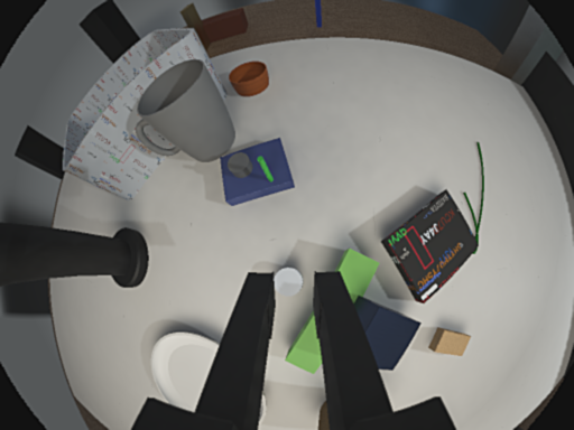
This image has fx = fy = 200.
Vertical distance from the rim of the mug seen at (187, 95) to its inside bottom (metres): 0.107 m
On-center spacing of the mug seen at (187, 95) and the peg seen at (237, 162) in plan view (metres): 0.086 m
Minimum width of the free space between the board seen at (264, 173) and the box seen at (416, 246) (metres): 0.112 m
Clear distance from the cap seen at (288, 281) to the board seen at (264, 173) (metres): 0.084 m
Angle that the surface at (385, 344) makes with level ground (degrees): 25°
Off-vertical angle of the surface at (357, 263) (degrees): 90°
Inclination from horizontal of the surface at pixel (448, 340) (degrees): 0°
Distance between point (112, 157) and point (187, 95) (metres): 0.156 m
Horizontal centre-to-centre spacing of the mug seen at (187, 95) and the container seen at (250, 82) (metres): 0.120 m
